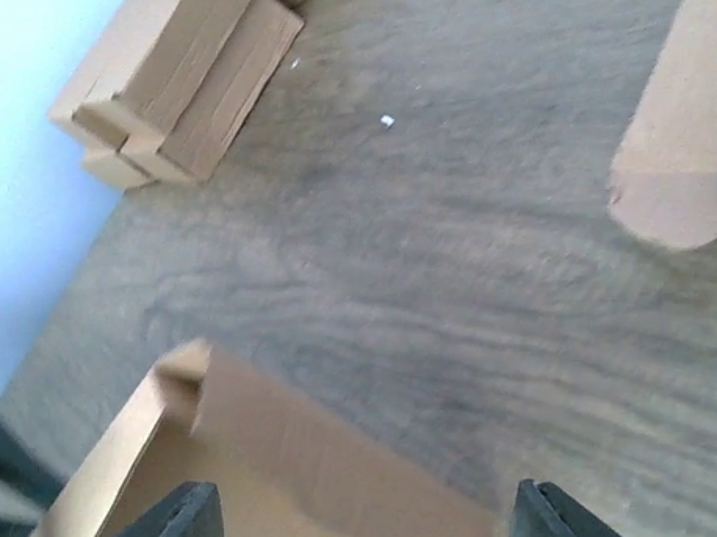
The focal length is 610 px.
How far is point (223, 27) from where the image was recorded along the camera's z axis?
1.774 ft

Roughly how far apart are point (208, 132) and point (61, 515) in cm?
42.0

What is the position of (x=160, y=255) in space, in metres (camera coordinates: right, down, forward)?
(-0.175, -0.011, 0.541)

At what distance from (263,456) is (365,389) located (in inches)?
5.85

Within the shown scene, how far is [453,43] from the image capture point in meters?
0.41

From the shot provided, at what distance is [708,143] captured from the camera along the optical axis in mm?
246

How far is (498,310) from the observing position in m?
0.28

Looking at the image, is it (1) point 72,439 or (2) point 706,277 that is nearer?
(2) point 706,277

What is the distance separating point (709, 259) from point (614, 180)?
0.170 feet

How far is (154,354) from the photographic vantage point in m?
0.46

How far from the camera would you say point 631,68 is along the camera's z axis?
0.981 feet

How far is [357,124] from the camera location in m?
0.44

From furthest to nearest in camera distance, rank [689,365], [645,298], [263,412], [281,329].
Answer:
[281,329]
[645,298]
[689,365]
[263,412]

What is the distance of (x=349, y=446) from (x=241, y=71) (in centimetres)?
44.8

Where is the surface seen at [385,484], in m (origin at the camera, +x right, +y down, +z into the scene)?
(0.009, 0.069, 0.193)

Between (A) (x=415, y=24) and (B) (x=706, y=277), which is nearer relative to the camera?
(B) (x=706, y=277)

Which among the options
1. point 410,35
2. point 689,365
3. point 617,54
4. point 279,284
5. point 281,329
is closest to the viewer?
point 689,365

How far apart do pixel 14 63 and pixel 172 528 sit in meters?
0.72

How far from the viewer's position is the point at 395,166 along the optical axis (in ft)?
1.26

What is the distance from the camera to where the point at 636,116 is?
0.28 m

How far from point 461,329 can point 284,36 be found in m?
0.40

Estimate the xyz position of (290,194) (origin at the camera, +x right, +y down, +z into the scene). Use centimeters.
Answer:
(-5.0, -5.3, 44.8)

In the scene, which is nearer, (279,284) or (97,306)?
(279,284)
